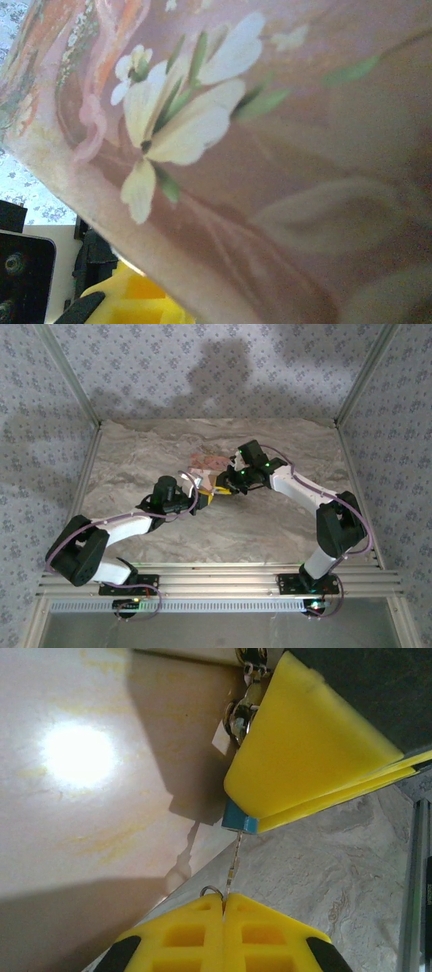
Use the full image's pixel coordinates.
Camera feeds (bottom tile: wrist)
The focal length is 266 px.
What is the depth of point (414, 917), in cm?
33.7
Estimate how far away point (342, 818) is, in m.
0.390
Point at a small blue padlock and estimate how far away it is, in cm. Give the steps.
Location: (240, 825)
Edge pixels: (224, 812), (258, 821)
Span in pixels = √((258 - 224)² + (821 - 812)²) = 35 px
Real span ≈ 1.1 cm
Depth = focal length · real span / span in pixels = 266 · 1.1 / 35 = 8.4 cm
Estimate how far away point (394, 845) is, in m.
0.417
